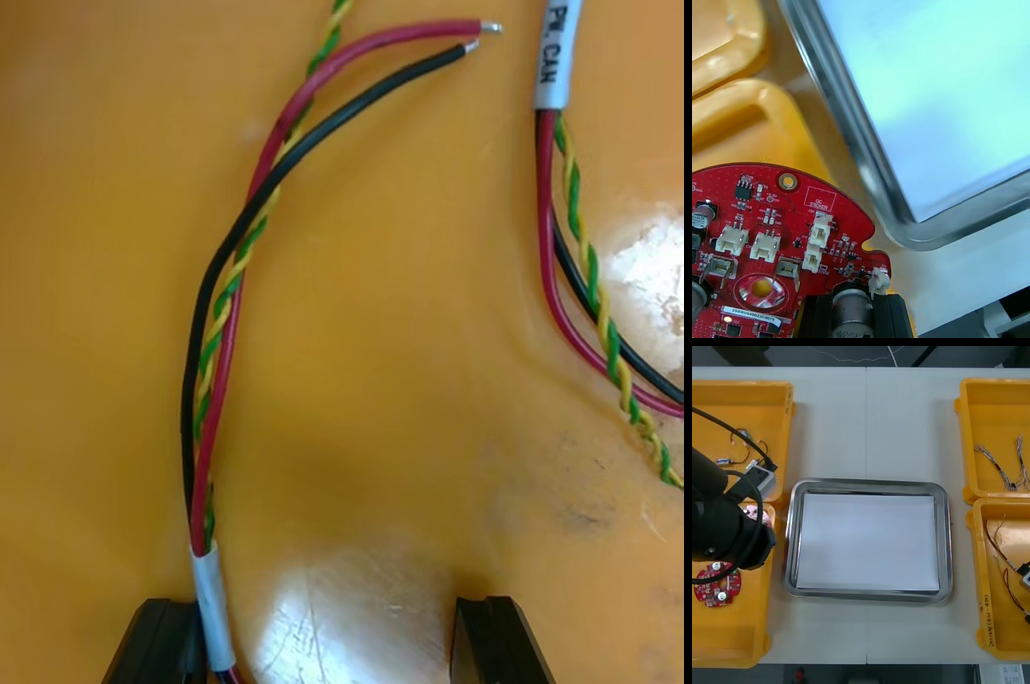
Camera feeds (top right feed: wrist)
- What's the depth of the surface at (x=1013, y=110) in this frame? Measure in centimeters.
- 24.0 cm
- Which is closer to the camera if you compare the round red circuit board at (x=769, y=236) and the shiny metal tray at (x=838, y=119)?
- The round red circuit board
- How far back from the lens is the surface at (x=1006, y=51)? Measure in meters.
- 0.225 m
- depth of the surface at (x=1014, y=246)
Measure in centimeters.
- 28.4 cm
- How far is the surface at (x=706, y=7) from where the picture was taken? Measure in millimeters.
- 193 mm
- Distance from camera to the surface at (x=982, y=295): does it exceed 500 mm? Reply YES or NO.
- NO
